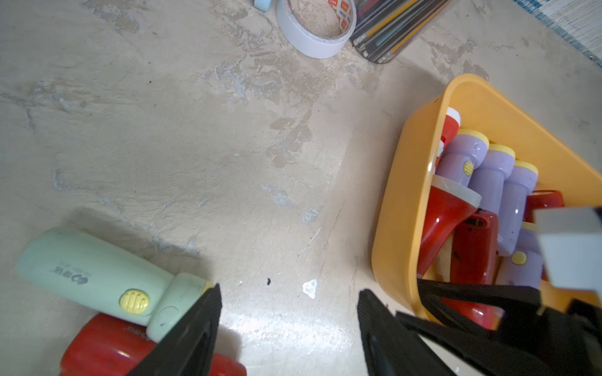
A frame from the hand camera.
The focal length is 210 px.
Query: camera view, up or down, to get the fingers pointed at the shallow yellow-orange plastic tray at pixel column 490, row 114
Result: Up.
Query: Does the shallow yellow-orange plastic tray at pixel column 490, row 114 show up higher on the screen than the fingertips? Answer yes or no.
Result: Yes.
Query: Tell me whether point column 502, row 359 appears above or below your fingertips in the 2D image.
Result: Below.
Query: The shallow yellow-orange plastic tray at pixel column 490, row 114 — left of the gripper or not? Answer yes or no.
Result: No.
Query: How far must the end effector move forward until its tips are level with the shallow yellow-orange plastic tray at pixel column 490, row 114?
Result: About 19.2 cm.
